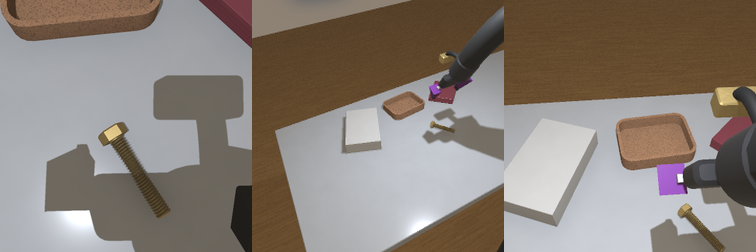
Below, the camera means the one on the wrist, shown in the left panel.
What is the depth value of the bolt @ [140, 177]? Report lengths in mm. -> About 282 millimeters.
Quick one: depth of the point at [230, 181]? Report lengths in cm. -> About 30.4 centimeters.
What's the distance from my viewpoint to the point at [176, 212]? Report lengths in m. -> About 0.296 meters.
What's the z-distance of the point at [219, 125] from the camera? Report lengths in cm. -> About 31.3 centimeters.
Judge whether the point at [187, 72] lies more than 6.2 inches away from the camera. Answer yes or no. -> Yes.
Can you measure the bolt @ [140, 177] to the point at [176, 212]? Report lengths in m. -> About 0.053 meters.
